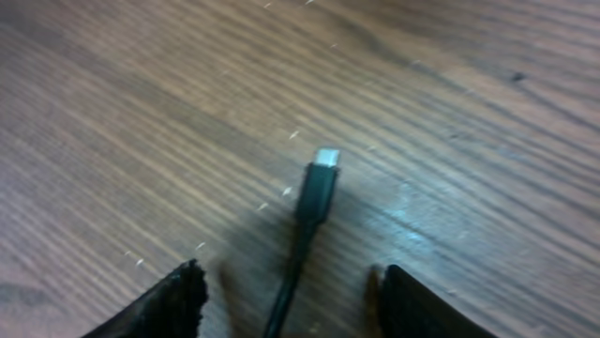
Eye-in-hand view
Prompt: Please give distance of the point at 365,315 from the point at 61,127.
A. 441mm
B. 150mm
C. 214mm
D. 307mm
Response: B. 150mm

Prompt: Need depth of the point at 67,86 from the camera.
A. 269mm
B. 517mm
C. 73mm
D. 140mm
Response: D. 140mm

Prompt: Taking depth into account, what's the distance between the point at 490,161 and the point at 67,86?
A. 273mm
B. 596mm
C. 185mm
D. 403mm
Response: C. 185mm

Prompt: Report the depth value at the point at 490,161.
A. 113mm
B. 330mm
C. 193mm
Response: A. 113mm

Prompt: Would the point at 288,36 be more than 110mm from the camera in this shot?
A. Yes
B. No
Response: A. Yes

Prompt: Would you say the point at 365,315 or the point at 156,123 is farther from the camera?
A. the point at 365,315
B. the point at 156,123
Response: B. the point at 156,123

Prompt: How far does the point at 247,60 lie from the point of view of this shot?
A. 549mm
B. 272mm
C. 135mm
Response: C. 135mm

